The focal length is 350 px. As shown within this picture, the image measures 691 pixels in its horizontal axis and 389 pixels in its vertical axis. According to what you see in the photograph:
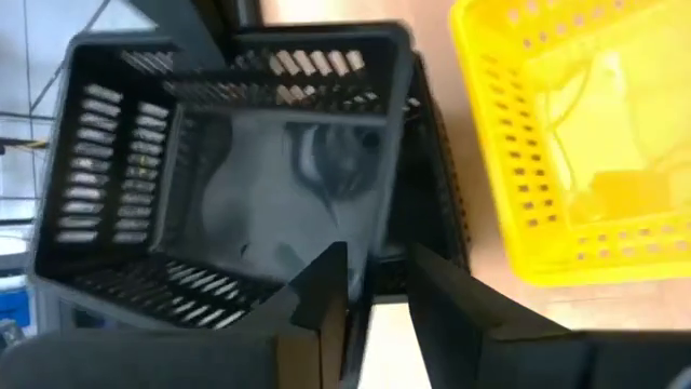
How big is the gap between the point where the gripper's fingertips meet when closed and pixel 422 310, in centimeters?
2.3

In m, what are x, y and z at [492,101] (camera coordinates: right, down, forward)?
(0.055, -0.037, 0.133)

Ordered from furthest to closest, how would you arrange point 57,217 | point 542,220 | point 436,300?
1. point 57,217
2. point 542,220
3. point 436,300

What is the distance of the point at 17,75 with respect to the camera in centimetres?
240.1

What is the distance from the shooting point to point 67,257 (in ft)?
0.54

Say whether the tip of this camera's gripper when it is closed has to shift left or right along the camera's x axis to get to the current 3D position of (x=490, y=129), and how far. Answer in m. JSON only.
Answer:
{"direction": "right", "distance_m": 0.041}

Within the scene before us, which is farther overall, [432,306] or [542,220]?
[542,220]

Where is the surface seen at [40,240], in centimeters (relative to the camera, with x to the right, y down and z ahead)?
(-13.9, 1.9, 15.6)

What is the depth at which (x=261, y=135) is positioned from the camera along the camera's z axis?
0.599 ft

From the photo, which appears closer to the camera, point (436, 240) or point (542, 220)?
point (542, 220)

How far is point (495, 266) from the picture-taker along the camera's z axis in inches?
7.07

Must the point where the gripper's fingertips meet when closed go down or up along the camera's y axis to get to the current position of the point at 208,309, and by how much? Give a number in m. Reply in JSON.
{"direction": "down", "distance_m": 0.027}

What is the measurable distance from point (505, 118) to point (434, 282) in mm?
88

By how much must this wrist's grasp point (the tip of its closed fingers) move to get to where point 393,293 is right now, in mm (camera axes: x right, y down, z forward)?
(10, 23, 44)

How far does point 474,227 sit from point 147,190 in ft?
0.59

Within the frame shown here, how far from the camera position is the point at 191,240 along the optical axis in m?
0.19

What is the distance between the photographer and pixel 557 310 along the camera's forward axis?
6.41 inches

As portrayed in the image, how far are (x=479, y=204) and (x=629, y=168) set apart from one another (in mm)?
64

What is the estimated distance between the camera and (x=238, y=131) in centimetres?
18.8

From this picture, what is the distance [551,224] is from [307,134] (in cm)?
11.6

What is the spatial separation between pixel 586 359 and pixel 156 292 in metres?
0.16

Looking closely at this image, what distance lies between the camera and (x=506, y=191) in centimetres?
12.2

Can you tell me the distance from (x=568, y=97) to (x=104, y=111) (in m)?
0.22

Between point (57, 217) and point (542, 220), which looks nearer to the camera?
point (542, 220)

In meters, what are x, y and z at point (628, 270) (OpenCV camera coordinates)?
(0.083, 0.022, 0.102)

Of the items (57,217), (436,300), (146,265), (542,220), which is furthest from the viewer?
(146,265)

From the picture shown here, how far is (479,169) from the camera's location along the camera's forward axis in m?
0.18
